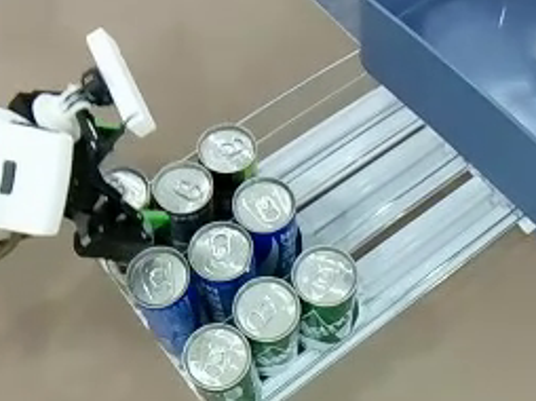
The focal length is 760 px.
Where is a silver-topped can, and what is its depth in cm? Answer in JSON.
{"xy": [216, 359], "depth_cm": 56.4}
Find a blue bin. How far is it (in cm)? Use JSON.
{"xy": [524, 43], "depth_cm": 62.3}
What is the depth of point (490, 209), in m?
0.758
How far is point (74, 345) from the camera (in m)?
0.710
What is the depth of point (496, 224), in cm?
75.3
